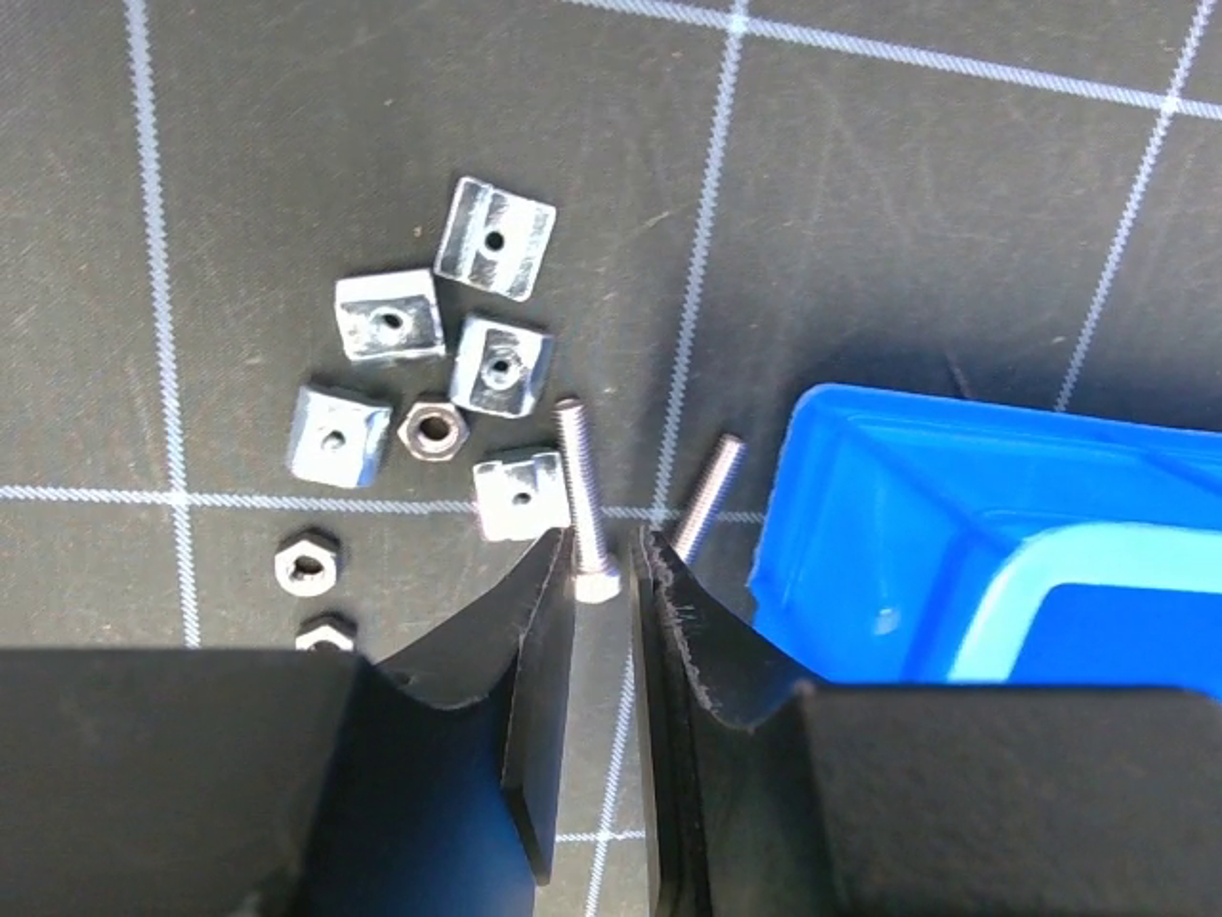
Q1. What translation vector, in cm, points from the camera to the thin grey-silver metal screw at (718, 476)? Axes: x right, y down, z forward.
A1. (2.5, 0.5, 17.8)

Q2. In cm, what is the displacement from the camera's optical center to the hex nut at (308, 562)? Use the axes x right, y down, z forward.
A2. (-7.1, 2.4, 17.2)

